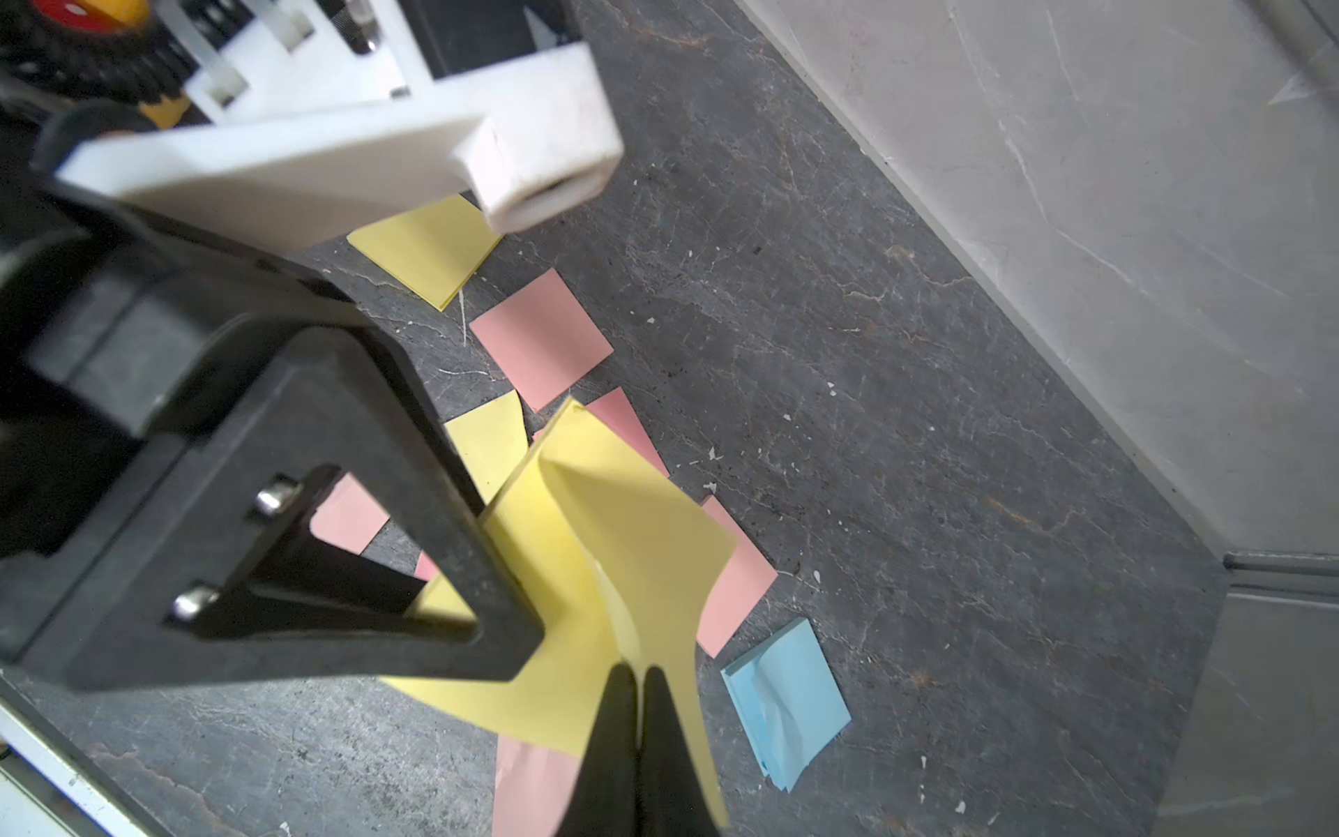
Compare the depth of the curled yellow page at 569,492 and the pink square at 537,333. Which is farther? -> The pink square is deeper.
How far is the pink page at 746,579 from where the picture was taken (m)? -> It's roughly 0.353 m from the lens.
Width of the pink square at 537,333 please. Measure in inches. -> Best guess: 2.9 in.
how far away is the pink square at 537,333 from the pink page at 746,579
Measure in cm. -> My estimate is 23.2 cm.
